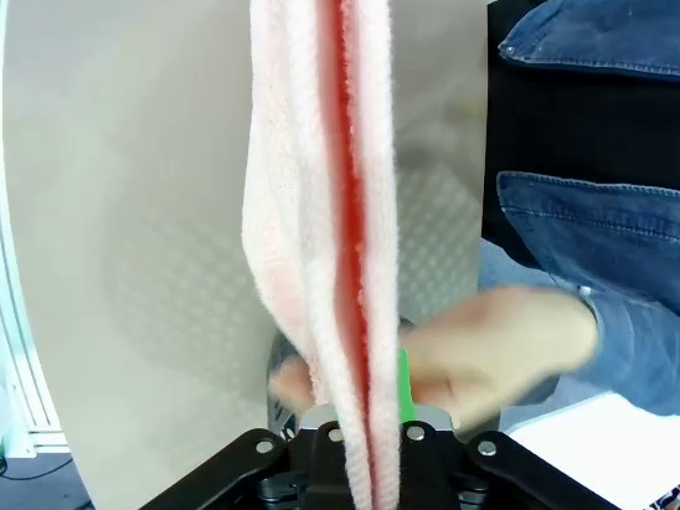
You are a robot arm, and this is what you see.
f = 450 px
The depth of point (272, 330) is 545 mm.
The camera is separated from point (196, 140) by 465 mm.
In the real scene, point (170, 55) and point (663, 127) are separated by 496 mm, point to point.
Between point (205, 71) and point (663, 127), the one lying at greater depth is point (205, 71).
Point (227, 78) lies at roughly 457 mm from the camera.
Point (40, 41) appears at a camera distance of 383 mm.
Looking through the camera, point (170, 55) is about 433 mm away.
